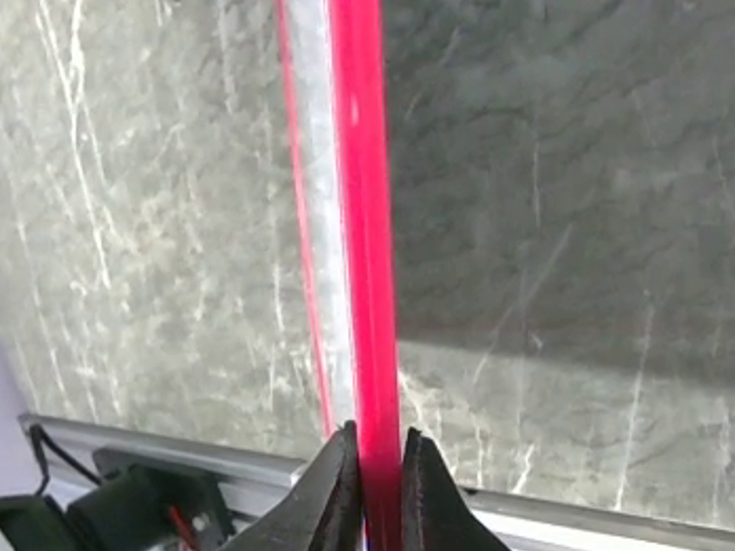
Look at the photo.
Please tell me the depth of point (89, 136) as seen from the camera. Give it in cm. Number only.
54.1
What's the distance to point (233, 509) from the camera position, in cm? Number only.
58.4
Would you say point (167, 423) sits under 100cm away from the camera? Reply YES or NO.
YES
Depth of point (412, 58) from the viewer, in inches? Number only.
12.7
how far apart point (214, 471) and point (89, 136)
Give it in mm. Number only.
238
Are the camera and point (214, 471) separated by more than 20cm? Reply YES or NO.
YES
